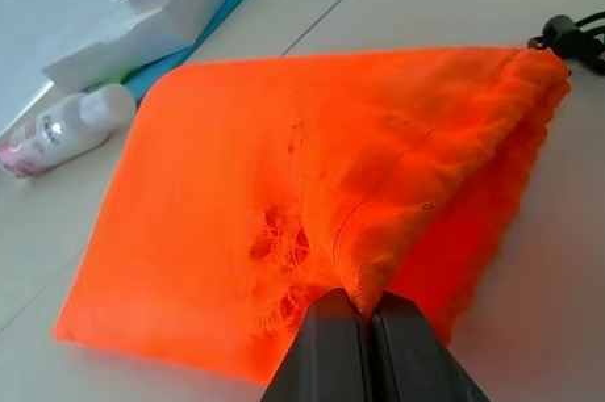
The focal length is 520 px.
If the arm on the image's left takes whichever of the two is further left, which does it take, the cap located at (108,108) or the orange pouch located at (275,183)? the cap
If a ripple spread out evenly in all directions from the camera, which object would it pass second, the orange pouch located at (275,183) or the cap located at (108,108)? the cap
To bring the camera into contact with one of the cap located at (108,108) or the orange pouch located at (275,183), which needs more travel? the cap
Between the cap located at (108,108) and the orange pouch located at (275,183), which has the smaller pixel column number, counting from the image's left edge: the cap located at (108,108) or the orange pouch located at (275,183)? the cap
